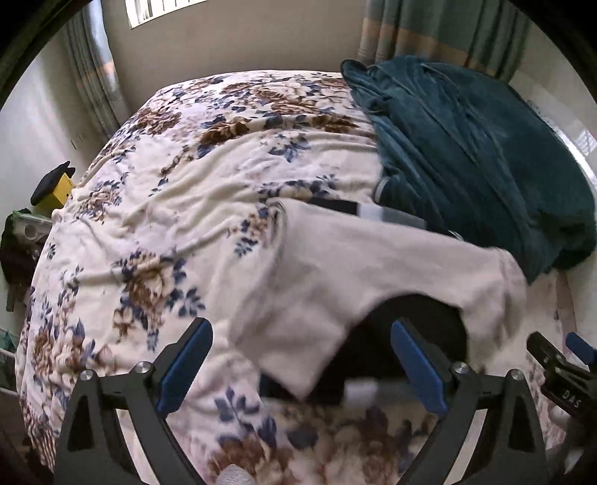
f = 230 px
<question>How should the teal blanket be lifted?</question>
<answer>Grip a thick fold and lift slowly.</answer>
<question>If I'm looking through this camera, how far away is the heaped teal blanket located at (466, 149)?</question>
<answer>about 37.2 cm</answer>
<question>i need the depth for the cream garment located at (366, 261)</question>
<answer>about 21.1 cm</answer>
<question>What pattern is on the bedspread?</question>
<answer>It has a floral print with brown and blue flowers on a pale background.</answer>
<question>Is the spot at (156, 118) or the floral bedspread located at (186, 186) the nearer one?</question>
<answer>the floral bedspread located at (186, 186)</answer>
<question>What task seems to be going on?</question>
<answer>The gripper seems to be handling or folding clothes on a bed.</answer>
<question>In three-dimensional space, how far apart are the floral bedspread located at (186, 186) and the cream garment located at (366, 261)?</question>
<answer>about 43.5 cm</answer>
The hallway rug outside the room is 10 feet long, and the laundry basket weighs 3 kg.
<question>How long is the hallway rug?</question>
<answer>The hallway rug is 10 feet long.</answer>
